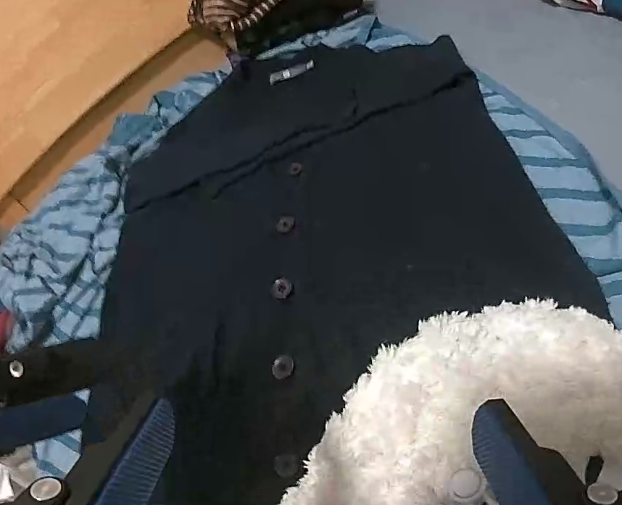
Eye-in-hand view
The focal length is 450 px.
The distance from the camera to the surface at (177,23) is 0.76 m.
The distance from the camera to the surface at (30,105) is 0.70 m.
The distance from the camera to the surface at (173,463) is 0.34 m.
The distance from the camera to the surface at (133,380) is 0.42 m.
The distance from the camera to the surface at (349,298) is 0.36 m.
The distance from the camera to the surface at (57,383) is 0.14 m.
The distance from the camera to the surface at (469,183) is 0.38 m.
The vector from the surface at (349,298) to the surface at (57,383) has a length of 0.26 m.
